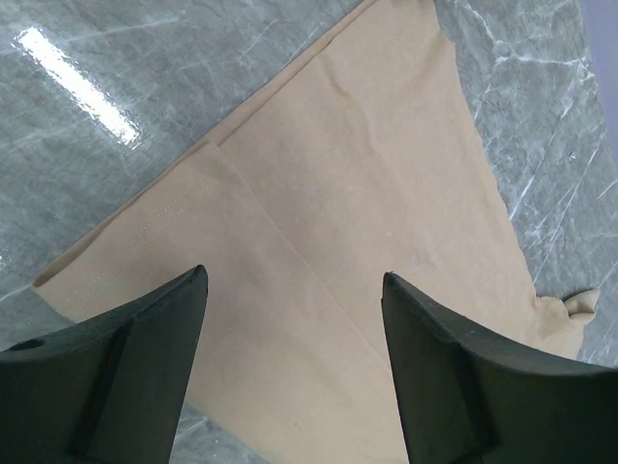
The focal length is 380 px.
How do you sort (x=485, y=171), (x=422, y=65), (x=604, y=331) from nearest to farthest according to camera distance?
(x=422, y=65) → (x=485, y=171) → (x=604, y=331)

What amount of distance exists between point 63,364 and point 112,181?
0.162m

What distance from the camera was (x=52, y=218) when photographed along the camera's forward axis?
0.192 m

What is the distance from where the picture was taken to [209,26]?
21.7 centimetres

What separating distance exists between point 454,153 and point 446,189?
0.110ft

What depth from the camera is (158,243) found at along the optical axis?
0.728ft

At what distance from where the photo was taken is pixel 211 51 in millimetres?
220

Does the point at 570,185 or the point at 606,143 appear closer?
the point at 570,185

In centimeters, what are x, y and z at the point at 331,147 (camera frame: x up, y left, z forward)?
(6.1, -1.6, 27.5)

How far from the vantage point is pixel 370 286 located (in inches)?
12.58

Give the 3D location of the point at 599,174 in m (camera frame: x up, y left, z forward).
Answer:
(0.079, -0.399, 0.518)

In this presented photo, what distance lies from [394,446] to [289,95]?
341mm

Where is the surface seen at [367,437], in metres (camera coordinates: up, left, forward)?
(-0.189, -0.054, 0.350)

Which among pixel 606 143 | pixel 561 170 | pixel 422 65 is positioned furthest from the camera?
pixel 606 143

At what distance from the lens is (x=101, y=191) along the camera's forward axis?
20.2 cm

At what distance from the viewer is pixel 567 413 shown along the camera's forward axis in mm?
47

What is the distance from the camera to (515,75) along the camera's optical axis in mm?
379

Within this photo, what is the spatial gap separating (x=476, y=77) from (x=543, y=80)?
0.117 meters

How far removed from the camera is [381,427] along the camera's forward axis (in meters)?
0.357

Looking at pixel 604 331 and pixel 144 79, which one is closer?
pixel 144 79

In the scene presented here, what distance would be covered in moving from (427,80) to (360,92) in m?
0.072

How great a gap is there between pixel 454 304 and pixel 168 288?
13.17 inches

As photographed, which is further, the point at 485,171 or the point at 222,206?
the point at 485,171
